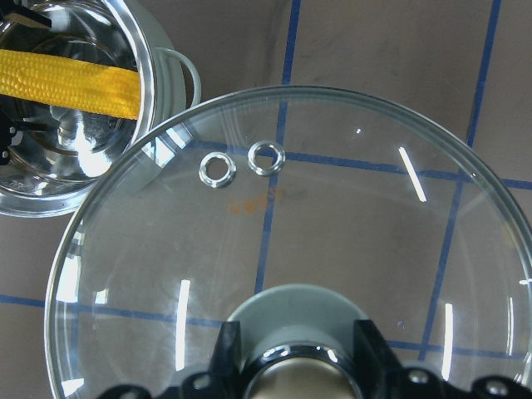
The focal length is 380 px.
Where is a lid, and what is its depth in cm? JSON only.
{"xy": [427, 258], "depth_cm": 47.0}
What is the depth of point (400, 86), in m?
0.46
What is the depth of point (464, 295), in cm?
43.2
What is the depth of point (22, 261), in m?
0.50
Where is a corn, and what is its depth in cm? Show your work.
Position in the image: (48, 79)
Endpoints: (64, 106), (73, 60)
Apparent size = √((73 − 64)² + (106 − 60)²) = 47 px
Real size ≈ 4.7 cm
Distance = focal length × real size / apparent size = 380 × 4.7 / 47 = 38.0 cm
